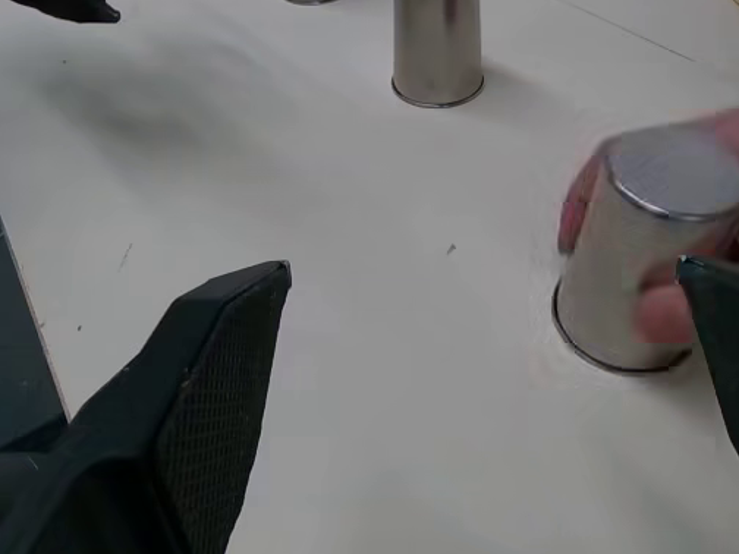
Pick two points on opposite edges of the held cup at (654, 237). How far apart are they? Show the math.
Actual size ~ 9.4 cm
Endpoints: (607, 365), (696, 126)
Size in pixels = sqrt((696 - 607)**2 + (365 - 126)**2) = 255 px
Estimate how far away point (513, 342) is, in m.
0.232
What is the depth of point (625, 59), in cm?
37.8
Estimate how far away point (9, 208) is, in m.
0.294
